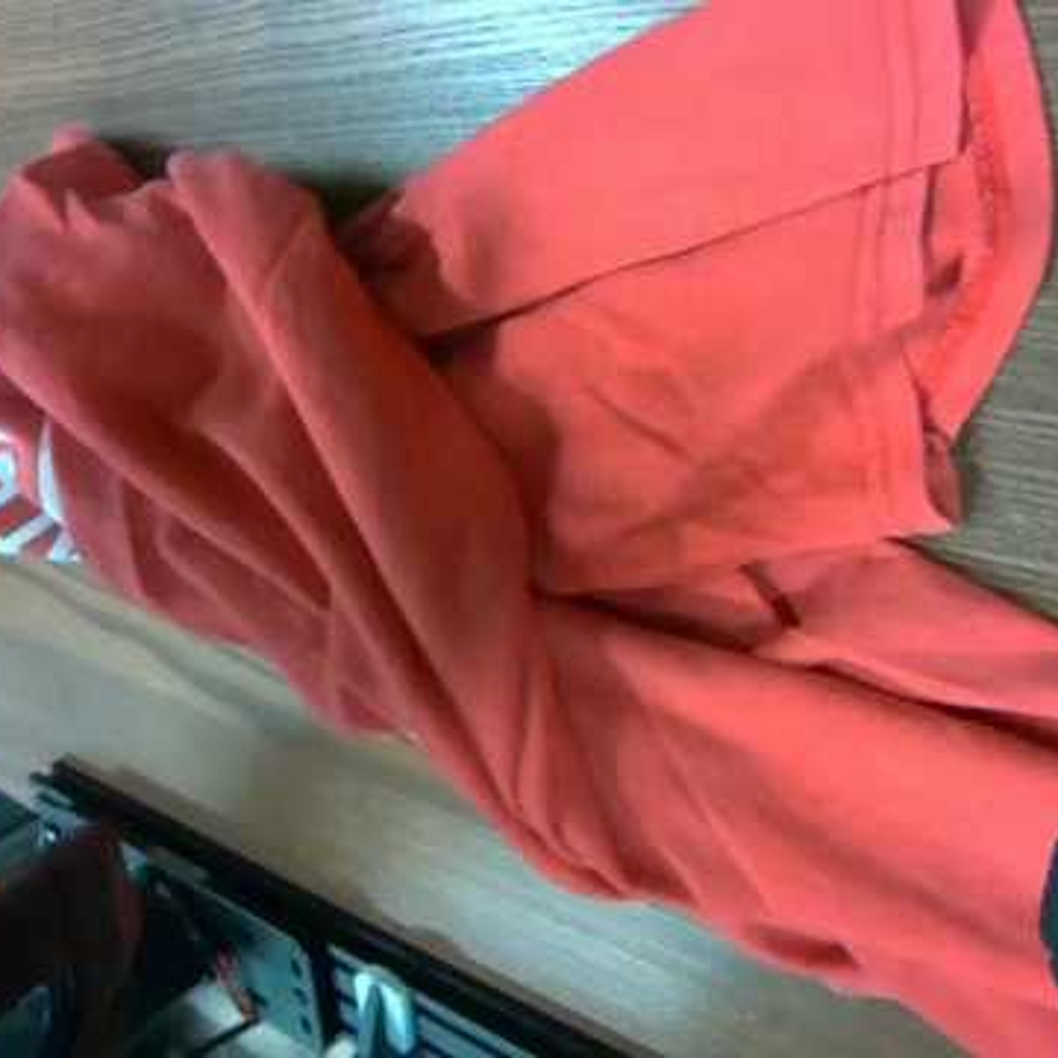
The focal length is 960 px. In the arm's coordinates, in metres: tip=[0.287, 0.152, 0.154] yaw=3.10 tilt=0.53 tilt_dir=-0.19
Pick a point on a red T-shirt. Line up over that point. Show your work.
Red T-shirt: pixel (504, 451)
Spot straight below the gripper: (953, 473)
Error right in the picture ≈ -0.127 m
Error up in the picture ≈ -0.011 m, after correcting for the viewing angle (in raw pixels, the point is above the landing spot)
Picture right, in the arm's axes = (cos(yaw), sin(yaw)) = (cos(3.10), sin(3.10)) = (-0.999, 0.042)
Picture up, in the arm's axes = (-sin(yaw), cos(yaw)) = (-0.042, -0.999)
Move = error right · picture right + error up · picture up = -0.127 · (-0.999, 0.042) + (-0.011) · (-0.042, -0.999) = (0.127, 0.006) m
Goal = tip + move = (0.287, 0.152) + (0.127, 0.006) = (0.414, 0.158) m
Length of the move = √(0.127² + 0.006²) = 0.127 m
Already lined up (within 0.02 m)? 0.127 ≥ 0.02, so no
